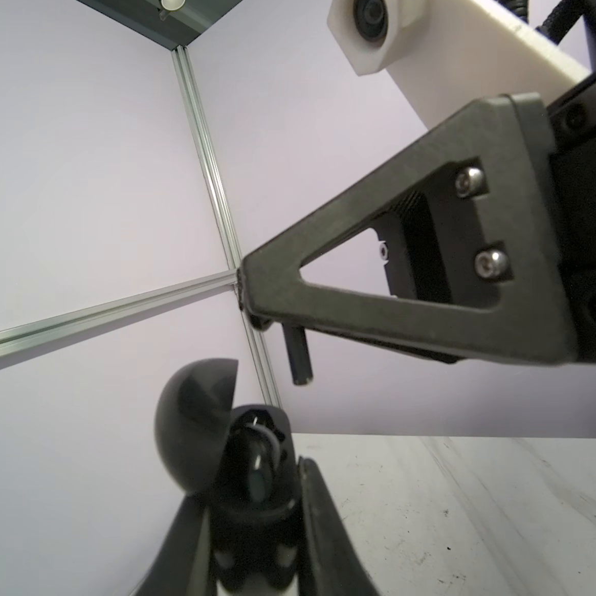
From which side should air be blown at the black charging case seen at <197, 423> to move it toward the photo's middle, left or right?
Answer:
Left.
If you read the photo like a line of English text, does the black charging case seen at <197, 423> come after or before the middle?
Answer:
Before.
